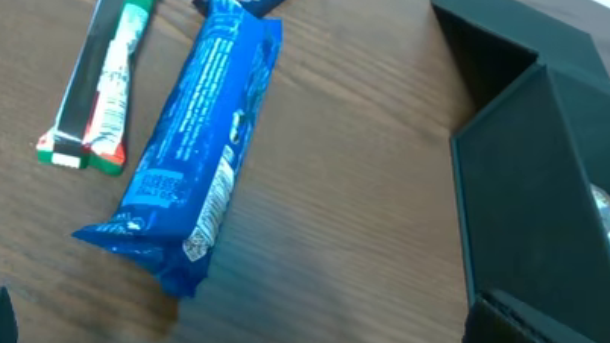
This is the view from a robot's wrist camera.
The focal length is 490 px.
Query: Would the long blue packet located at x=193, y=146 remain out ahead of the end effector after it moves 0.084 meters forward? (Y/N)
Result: Y
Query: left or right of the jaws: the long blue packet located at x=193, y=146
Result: left
